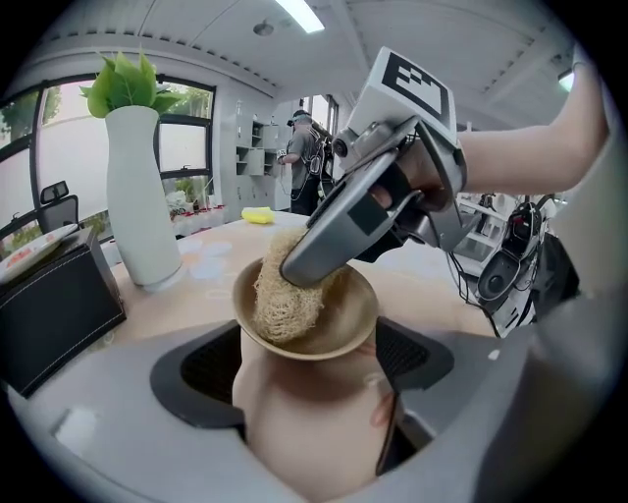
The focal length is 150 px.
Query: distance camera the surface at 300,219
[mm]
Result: 495
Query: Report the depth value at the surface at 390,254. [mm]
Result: 292
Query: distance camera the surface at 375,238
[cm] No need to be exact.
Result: 10
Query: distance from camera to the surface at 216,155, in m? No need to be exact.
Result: 2.00
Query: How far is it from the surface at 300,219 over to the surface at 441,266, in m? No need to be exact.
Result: 0.42
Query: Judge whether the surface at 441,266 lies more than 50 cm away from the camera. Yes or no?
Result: No.
